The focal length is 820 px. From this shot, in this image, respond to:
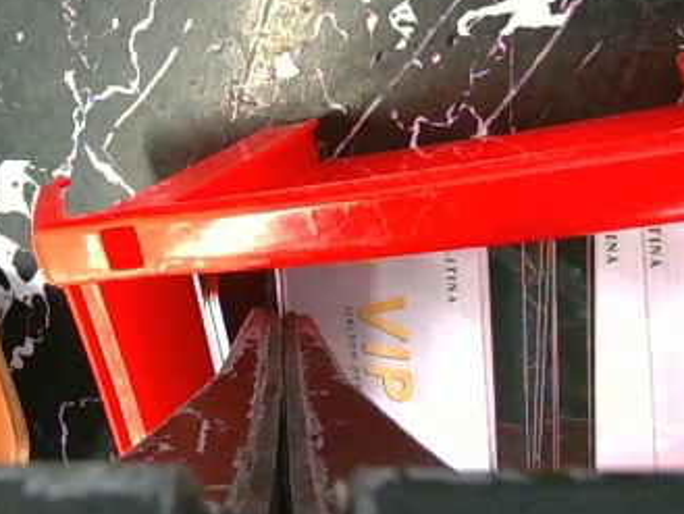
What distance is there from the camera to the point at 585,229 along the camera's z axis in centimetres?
10.0

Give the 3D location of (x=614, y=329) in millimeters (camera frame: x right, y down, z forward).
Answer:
(57, 15, 176)

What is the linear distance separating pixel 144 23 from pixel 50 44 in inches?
1.14

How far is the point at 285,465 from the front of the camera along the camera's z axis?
87 mm

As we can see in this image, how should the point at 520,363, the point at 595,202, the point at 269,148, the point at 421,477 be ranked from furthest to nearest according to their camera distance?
the point at 520,363 > the point at 269,148 > the point at 595,202 > the point at 421,477

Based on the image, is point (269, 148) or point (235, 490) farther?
point (269, 148)

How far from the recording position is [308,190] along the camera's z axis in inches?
4.36

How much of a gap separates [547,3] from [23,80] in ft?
0.44

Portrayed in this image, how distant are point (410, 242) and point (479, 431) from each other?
100mm

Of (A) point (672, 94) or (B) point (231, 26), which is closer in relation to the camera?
(A) point (672, 94)

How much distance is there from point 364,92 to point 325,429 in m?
0.11

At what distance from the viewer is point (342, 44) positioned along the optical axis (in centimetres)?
18.3

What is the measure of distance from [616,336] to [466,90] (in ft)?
0.20

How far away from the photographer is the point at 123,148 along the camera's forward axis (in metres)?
0.21

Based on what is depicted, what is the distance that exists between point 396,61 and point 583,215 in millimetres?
91

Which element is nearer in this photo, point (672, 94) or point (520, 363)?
point (672, 94)

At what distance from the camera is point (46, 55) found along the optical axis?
0.679ft

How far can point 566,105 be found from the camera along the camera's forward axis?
0.566ft

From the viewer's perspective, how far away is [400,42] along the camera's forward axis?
0.18 m

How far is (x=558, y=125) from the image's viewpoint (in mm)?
174

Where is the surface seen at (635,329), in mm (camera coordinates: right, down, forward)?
(61, 15, 174)

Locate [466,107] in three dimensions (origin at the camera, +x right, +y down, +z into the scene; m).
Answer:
(0.027, -0.033, 0.179)

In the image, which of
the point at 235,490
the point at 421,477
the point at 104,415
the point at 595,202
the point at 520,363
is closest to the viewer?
the point at 421,477
